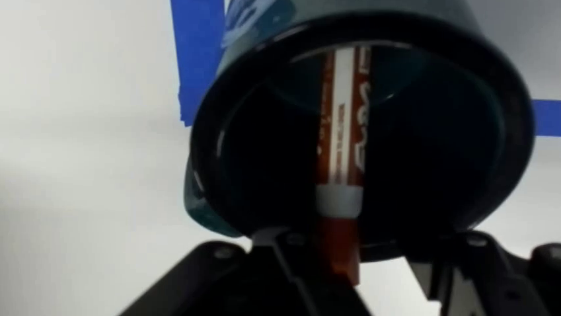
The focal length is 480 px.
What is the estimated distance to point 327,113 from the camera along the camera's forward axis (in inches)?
6.43

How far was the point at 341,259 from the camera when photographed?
16.5cm

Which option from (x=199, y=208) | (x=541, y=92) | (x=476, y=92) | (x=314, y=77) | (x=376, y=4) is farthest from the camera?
(x=541, y=92)

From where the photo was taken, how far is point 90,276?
0.370 meters

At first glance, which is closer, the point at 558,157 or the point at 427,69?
the point at 427,69

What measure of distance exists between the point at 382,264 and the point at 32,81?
0.840 ft

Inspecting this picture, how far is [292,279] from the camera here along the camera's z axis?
0.105 metres

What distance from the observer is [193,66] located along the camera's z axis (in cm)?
23.5

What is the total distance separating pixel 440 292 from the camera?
5.36 inches

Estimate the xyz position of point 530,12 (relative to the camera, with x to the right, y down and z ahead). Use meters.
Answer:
(0.108, -0.063, 0.215)

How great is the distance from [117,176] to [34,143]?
0.162 ft

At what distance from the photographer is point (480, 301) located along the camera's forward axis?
0.096 metres

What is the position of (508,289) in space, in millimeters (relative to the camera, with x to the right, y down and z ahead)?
(46, 27, 99)

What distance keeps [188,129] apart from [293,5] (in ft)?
0.474

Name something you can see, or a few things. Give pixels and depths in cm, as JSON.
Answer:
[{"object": "red marker", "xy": [340, 153], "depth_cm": 16.2}]

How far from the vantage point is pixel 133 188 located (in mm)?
299

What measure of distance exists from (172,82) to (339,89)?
4.38 inches

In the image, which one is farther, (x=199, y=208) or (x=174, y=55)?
(x=174, y=55)
